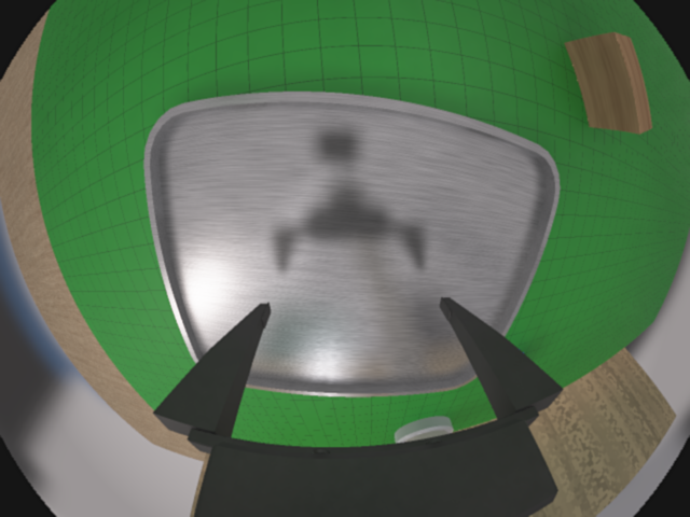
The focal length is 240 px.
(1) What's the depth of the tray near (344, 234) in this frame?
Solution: 15.2 cm
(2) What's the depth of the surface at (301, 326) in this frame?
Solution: 18.5 cm
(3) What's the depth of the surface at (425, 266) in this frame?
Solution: 16.4 cm
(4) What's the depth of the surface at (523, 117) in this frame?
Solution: 11.8 cm
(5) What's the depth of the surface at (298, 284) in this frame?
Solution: 16.8 cm
